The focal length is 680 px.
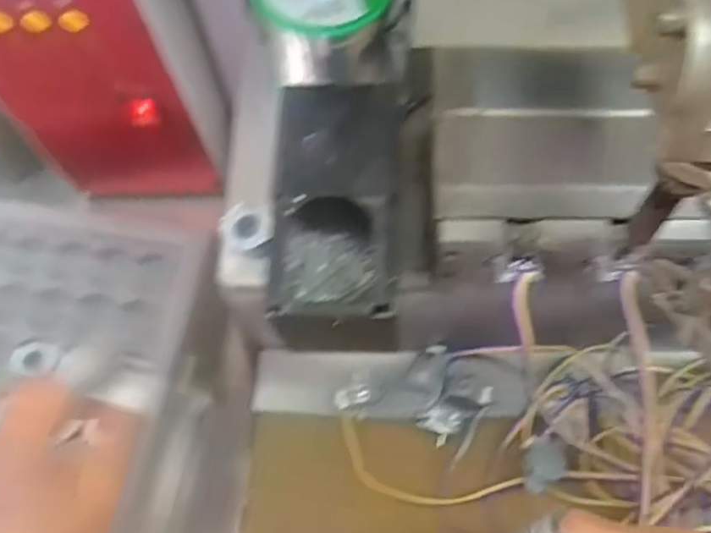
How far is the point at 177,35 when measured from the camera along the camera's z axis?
0.403m

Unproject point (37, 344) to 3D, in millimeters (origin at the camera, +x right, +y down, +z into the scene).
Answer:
(-215, 53, 478)

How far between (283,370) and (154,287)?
132 mm

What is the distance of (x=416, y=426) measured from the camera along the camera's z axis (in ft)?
1.361

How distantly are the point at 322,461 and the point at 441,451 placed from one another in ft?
0.237

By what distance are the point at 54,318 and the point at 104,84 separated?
6.56 inches

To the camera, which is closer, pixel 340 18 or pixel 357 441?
pixel 340 18

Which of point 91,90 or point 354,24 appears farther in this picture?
point 91,90

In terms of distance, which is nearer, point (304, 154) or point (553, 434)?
point (304, 154)

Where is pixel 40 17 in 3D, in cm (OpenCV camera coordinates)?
(-16.9, -13.5, 37.6)

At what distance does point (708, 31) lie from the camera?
0.149 meters

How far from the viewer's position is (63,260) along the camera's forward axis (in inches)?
19.80

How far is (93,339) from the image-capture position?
47.4 cm

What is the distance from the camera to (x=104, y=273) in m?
0.496

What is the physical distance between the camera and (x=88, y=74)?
42.3 centimetres

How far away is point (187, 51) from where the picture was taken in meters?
0.416

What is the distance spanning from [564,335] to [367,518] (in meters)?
0.168

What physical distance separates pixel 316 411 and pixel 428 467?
0.250 ft

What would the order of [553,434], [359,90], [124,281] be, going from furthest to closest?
1. [124,281]
2. [553,434]
3. [359,90]

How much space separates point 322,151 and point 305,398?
17.7 centimetres

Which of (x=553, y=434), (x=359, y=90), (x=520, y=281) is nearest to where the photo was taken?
(x=520, y=281)

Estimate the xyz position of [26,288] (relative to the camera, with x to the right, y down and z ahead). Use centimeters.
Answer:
(-22.9, 1.5, 49.3)

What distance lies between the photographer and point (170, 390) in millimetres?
440
